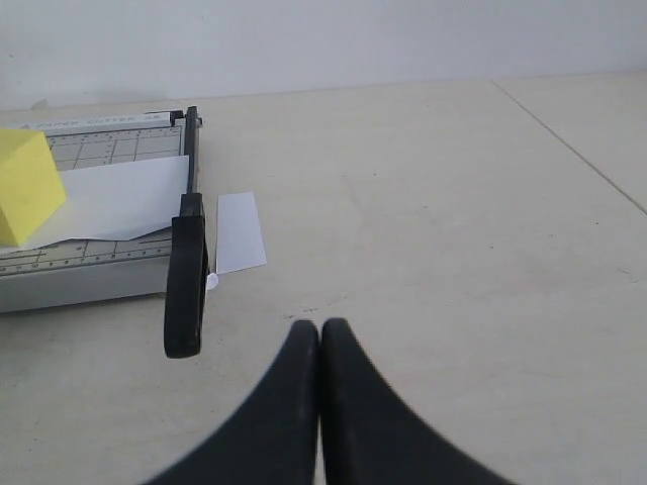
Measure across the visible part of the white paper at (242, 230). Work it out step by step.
Actual size ≈ 3.6 cm
Edge pixels: (218, 235), (259, 227)
Size in the image = √((259 − 218)² + (235 − 227)²) = 42 px
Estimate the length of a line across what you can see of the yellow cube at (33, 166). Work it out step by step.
Actual size ≈ 7.4 cm
Edge pixels: (33, 130), (33, 232)
Size in the image = 232 − 130 = 102 px
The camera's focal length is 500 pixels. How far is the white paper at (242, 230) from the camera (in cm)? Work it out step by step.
Distance = focal length × actual size / size in the image = 500 × 3.6 / 42 = 42.9 cm
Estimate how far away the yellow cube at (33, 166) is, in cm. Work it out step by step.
Distance = focal length × actual size / size in the image = 500 × 7.4 / 102 = 36.3 cm
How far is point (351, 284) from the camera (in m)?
0.376
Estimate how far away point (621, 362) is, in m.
0.320
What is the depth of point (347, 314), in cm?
35.3
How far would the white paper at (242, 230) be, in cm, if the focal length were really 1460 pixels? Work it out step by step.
Distance = focal length × actual size / size in the image = 1460 × 3.6 / 42 = 125.1 cm
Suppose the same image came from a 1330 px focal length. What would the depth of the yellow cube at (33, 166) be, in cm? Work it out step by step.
Distance = focal length × actual size / size in the image = 1330 × 7.4 / 102 = 96.5 cm
